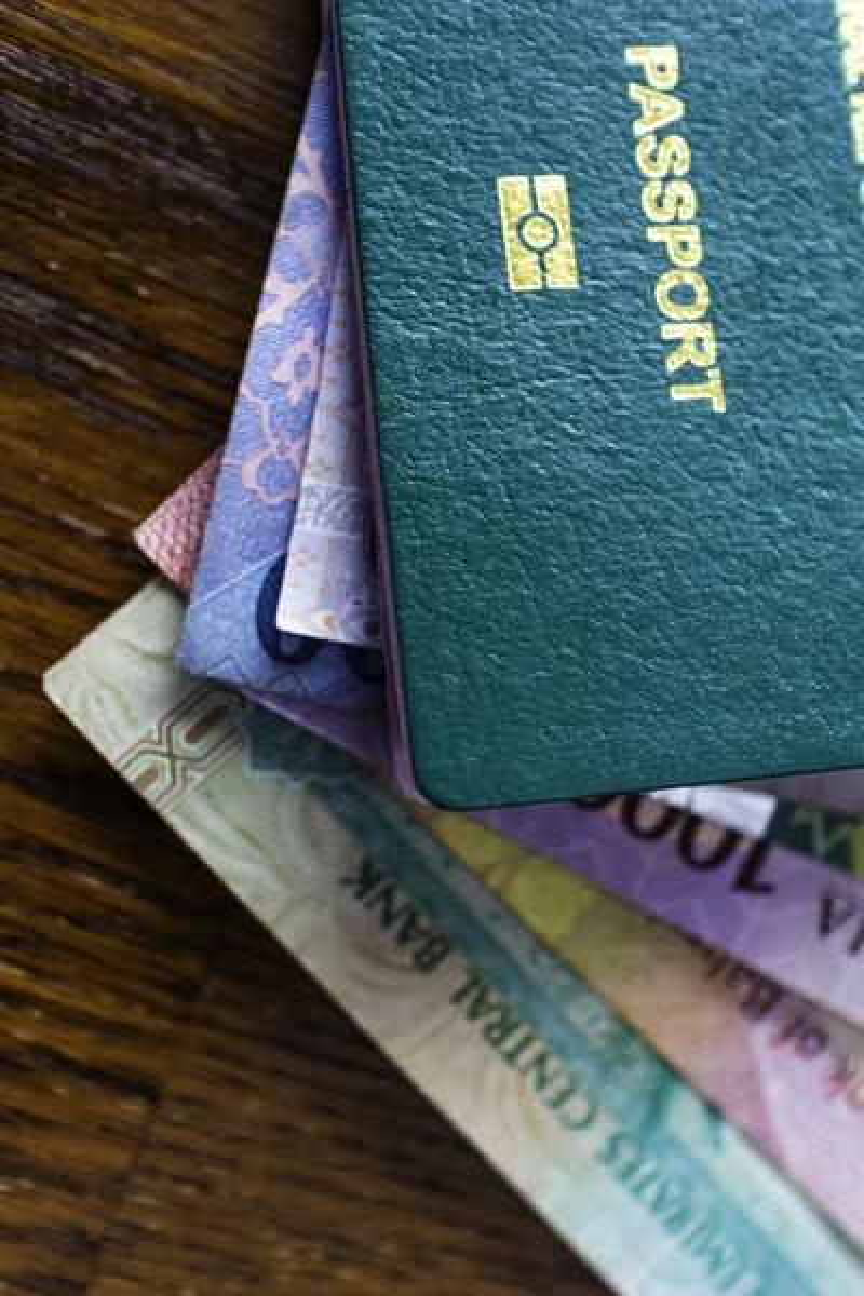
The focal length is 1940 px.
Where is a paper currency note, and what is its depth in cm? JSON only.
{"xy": [277, 450], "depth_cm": 15.9}
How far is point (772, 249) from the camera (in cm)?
14.9
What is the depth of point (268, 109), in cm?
16.2
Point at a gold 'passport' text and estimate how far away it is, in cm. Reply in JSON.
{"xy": [672, 223], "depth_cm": 14.8}
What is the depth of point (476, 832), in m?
0.173
